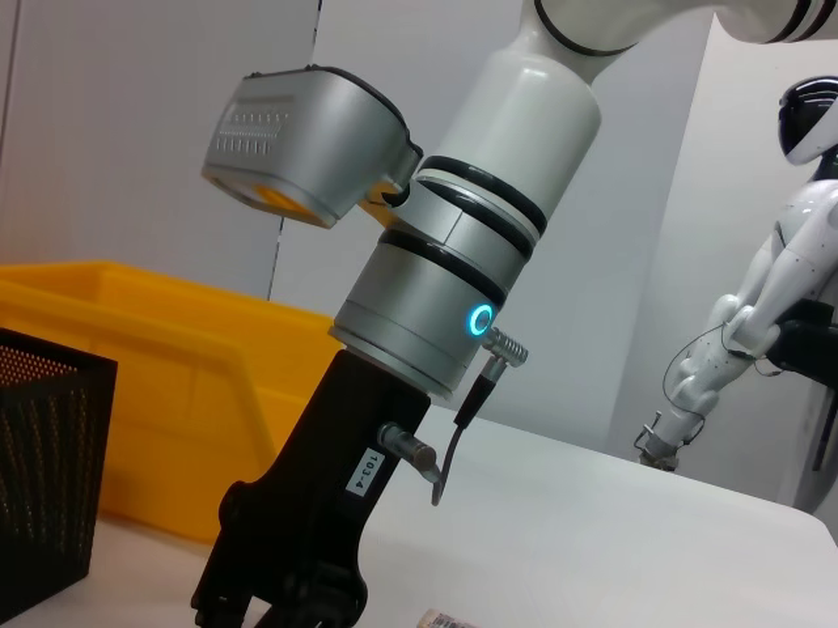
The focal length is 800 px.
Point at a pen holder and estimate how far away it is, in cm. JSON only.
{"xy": [46, 472], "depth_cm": 34.9}
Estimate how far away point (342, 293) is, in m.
0.896
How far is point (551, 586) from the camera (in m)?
0.491
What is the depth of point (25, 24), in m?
0.503
